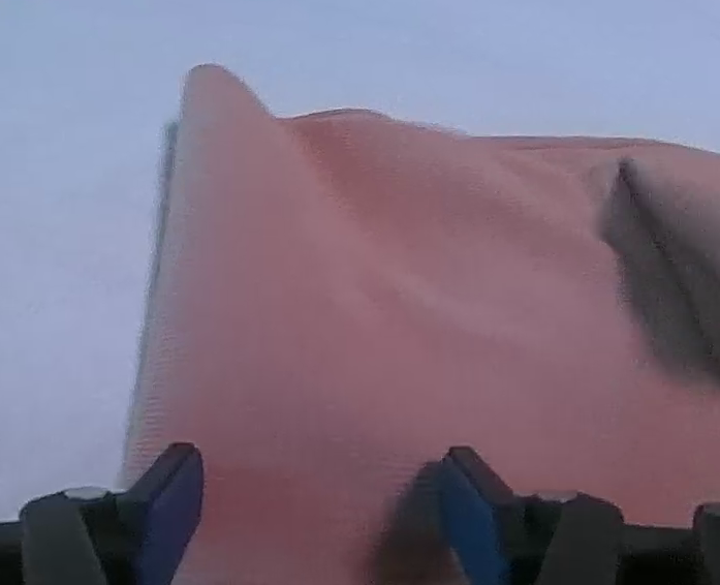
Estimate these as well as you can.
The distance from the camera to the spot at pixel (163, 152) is 249 mm.
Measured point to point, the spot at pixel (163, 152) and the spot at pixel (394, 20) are 145 mm apart.
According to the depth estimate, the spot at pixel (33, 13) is 296 mm from the camera.
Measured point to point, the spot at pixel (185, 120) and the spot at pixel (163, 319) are 77 mm apart.
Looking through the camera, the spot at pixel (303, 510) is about 152 mm away.
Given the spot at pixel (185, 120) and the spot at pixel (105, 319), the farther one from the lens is the spot at pixel (185, 120).
